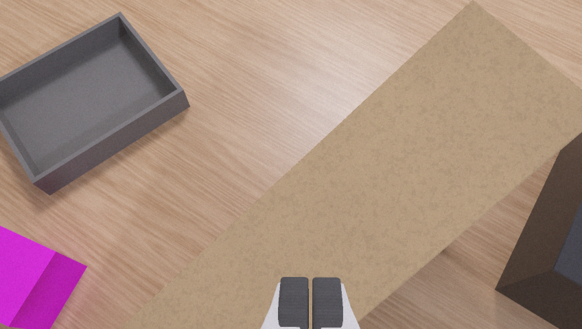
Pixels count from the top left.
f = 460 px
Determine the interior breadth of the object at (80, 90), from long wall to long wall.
about 7.2 cm
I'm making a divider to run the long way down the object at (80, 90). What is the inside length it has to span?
about 9.4 cm
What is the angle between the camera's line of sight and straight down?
about 23 deg
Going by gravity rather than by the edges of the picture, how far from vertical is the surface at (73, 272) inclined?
about 0 deg
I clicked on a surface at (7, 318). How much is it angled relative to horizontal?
about 0 deg
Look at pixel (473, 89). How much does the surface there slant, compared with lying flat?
about 23 deg
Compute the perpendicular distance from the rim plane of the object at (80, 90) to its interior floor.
about 1.7 cm
